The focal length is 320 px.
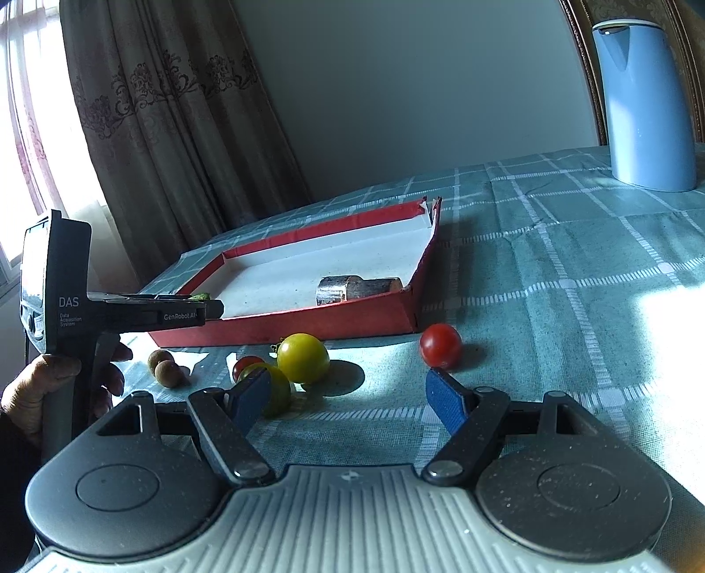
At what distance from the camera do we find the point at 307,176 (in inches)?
56.69

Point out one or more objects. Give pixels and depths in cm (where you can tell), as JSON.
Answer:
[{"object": "small red tomato", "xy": [243, 364]}, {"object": "yellow tomato", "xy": [304, 357], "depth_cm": 20.1}, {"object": "blue kettle", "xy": [646, 104]}, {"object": "green tomato", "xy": [278, 390]}]

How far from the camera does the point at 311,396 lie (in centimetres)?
20.2

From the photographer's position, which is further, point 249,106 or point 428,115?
point 249,106

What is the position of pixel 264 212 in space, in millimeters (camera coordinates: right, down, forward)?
(-349, -337, 1315)

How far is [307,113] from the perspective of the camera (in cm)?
125.1

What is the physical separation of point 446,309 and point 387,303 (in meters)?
0.050

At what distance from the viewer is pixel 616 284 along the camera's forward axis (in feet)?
0.578

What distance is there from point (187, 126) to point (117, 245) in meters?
0.497

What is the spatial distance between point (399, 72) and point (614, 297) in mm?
1141

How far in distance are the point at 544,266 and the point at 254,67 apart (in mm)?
1514

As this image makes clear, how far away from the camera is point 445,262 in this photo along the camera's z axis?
29.0 cm

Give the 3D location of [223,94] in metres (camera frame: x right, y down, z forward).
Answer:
(-0.514, -0.819, 1.109)

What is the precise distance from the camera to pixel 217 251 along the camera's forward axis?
2.199 ft

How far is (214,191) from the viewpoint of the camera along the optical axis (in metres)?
1.117

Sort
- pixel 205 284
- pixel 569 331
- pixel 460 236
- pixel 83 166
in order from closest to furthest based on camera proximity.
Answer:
pixel 569 331, pixel 460 236, pixel 205 284, pixel 83 166

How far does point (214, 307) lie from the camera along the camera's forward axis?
25.1cm

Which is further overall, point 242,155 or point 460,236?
point 242,155
